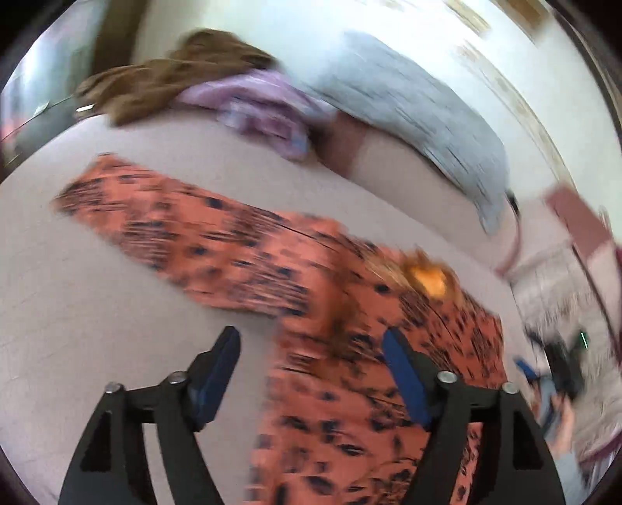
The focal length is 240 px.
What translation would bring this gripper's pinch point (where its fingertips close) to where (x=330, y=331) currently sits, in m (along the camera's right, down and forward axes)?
(0.018, 0.028, 0.089)

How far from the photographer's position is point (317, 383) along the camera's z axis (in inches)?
7.22

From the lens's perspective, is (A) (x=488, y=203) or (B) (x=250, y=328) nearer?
(B) (x=250, y=328)

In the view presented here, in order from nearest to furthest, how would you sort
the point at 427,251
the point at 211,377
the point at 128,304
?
the point at 211,377
the point at 128,304
the point at 427,251

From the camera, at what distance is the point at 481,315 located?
381mm

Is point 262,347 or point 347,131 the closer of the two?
point 262,347

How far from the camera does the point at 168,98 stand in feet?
1.085

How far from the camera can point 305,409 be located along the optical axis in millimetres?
166

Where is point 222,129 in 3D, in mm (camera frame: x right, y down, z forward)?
(-183, -282, 412)

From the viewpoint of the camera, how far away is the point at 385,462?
15.9 centimetres

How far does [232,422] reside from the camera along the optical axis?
6.01 inches

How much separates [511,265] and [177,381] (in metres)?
0.956

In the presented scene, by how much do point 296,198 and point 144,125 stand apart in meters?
0.351

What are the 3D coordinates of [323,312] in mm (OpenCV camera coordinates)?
(11, 44, 216)

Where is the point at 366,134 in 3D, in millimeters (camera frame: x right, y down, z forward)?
(130, -310, 492)

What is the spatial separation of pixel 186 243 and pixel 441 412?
0.241 metres

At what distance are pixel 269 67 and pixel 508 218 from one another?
2.942 ft

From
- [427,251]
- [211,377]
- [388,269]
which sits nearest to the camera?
[211,377]

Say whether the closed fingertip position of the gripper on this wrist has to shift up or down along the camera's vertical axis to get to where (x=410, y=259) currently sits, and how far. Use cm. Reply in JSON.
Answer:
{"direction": "up", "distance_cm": 4.4}

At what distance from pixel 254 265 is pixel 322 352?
0.105 metres

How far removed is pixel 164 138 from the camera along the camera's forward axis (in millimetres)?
323

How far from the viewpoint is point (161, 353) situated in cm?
16.0

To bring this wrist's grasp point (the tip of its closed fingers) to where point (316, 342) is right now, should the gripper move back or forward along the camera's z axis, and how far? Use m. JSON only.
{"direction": "forward", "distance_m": 0.074}

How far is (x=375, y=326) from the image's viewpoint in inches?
10.23

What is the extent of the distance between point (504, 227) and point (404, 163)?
40.9 centimetres

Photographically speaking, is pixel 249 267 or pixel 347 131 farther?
pixel 347 131

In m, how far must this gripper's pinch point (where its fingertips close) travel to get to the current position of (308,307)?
0.084
